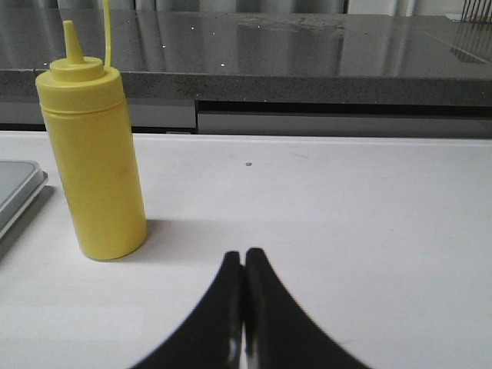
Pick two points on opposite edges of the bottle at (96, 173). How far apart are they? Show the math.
Physical span ≈ 19.8 cm
Edges: (67, 21), (113, 258)
Span in the image = √((113 - 67)² + (258 - 21)²) = 241 px
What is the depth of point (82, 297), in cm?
30.8
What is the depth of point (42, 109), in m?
0.285
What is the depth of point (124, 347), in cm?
27.0
